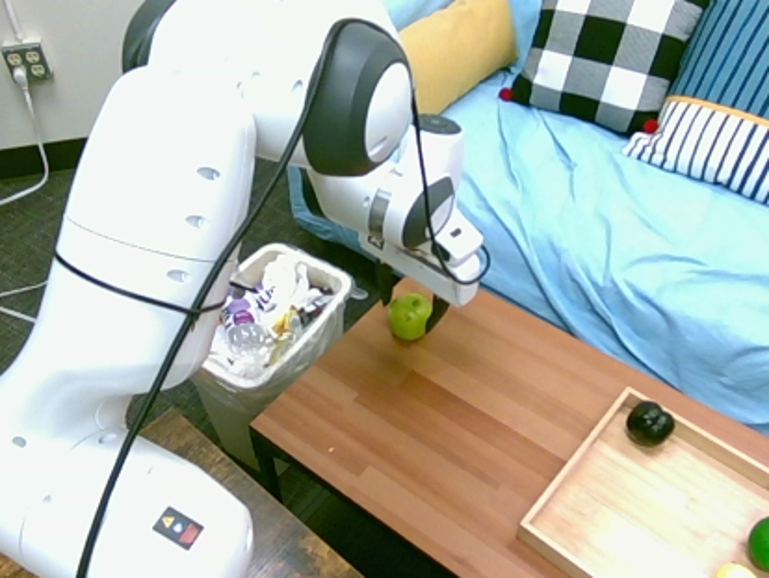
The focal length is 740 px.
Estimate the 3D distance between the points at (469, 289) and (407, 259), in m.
0.103
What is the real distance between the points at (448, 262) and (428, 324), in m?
0.158
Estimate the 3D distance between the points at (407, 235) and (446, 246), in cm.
11.8
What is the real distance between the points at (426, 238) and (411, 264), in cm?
17.1
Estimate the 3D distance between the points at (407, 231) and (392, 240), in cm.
3.1
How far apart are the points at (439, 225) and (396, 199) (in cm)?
7.4
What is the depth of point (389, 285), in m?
1.158
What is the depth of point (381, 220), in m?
0.895
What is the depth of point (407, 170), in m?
0.896
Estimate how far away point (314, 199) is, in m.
0.922
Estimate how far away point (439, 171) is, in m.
0.910
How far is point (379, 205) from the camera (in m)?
0.889
